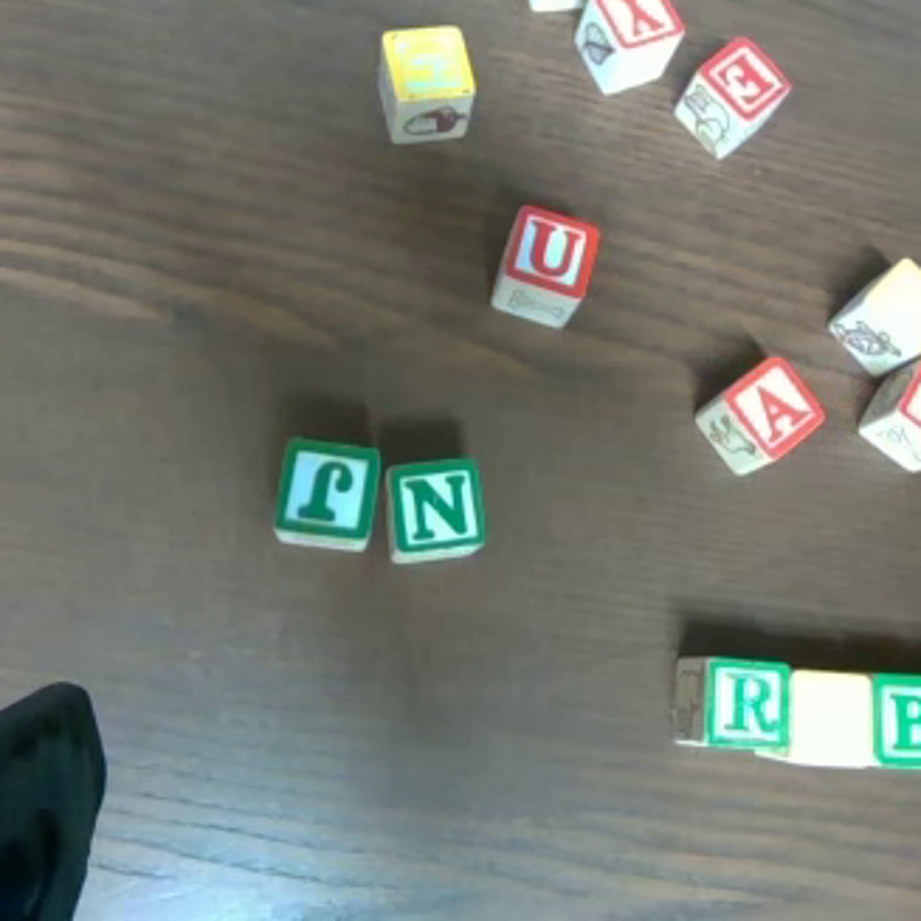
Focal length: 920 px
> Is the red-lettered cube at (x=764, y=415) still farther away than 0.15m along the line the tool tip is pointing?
Yes
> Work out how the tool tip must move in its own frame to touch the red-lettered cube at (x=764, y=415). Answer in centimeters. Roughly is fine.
right by 8, then down by 7, then forward by 23
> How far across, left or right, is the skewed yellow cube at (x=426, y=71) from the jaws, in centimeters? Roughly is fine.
left by 4
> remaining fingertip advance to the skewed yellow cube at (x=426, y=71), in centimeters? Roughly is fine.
29
